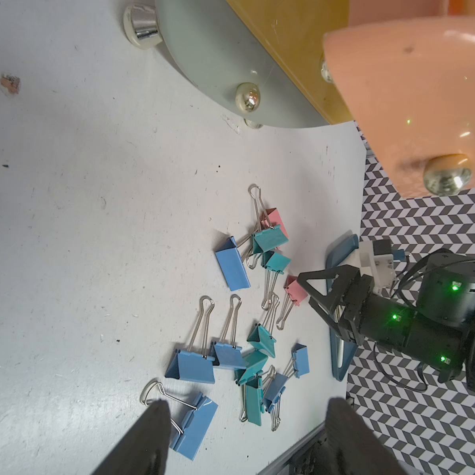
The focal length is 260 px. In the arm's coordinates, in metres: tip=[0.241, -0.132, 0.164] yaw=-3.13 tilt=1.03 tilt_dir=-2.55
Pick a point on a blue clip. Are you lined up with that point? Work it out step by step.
Blue clip: pixel (227, 254)
Spot straight below the gripper: (61, 335)
Gap right in the image: about 0.159 m
Gap up in the image: about 0.052 m
Image right, in the arm's axes = (cos(yaw), sin(yaw)) = (cos(-3.13), sin(-3.13)) = (-1.000, -0.012)
Image up, in the arm's axes = (-sin(yaw), cos(yaw)) = (0.012, -1.000)
Move = gap right * image right + gap up * image up = 0.159 * (-1.000, -0.012) + 0.052 * (0.012, -1.000) = (-0.158, -0.054) m
Target = tip + move = (0.241, -0.132) + (-0.158, -0.054) = (0.083, -0.186) m
Length of the move = sqrt((-0.158)^2 + (-0.054)^2) = 0.167 m
Lined up (within 0.02 m)? 0.167 >= 0.02, so no
